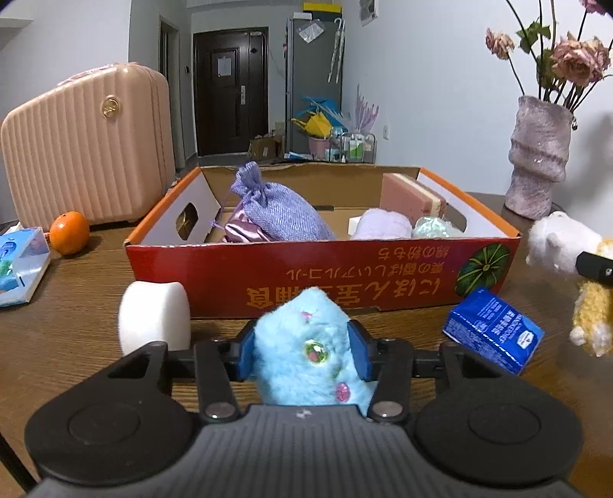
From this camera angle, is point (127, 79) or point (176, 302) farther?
point (127, 79)

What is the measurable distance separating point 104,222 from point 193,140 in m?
4.400

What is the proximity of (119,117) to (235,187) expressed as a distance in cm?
21.0

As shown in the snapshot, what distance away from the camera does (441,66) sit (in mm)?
945

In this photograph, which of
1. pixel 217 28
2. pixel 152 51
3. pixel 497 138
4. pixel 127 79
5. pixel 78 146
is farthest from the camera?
pixel 217 28

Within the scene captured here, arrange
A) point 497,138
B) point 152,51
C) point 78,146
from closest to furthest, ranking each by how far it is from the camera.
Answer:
point 78,146 → point 497,138 → point 152,51

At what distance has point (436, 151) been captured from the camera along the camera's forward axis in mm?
1138

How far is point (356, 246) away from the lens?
0.621 feet

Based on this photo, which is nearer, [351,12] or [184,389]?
[184,389]

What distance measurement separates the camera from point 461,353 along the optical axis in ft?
0.278

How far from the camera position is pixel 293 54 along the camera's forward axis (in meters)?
2.299

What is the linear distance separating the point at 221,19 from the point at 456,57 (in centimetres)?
410.4

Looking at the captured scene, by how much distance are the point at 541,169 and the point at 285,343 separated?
0.550m

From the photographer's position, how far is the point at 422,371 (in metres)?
0.090

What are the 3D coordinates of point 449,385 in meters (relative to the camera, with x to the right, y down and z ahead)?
(0.041, 0.036, 0.068)

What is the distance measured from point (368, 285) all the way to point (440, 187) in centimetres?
22.0

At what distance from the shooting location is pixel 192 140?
4034mm

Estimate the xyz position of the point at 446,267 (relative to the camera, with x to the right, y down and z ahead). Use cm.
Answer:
(11.3, 0.9, 20.9)

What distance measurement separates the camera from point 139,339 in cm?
13.8

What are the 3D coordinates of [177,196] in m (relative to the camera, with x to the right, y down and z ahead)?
(-0.135, -0.064, 0.279)

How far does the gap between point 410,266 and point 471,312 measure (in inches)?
2.46

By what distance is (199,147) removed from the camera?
167.16 inches

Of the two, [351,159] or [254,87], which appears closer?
[351,159]
